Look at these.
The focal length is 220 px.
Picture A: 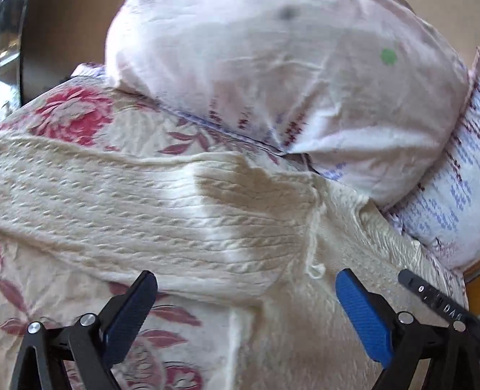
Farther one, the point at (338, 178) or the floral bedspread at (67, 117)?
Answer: Probably the point at (338, 178).
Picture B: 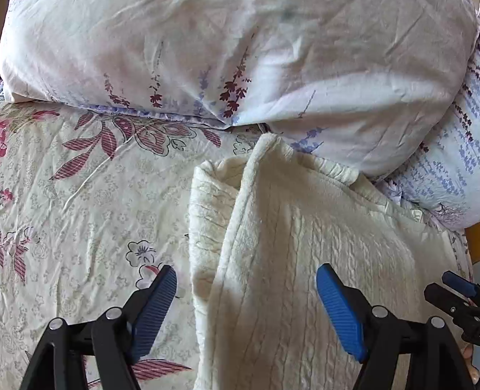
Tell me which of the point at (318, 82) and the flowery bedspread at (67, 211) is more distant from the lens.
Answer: It's the point at (318, 82).
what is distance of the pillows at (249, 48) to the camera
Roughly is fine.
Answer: About 5 in from the camera.
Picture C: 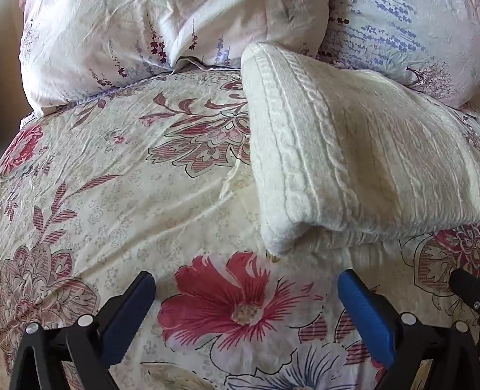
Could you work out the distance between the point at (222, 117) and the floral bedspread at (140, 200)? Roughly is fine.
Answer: About 4 in.
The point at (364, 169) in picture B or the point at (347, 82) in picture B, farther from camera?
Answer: The point at (364, 169) in picture B is further.
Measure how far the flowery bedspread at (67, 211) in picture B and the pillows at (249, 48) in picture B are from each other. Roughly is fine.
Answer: Looks like 7 in.
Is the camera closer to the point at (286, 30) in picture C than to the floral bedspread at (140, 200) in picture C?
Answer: no
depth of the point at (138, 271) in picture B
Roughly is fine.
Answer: Somewhere near 5 in.
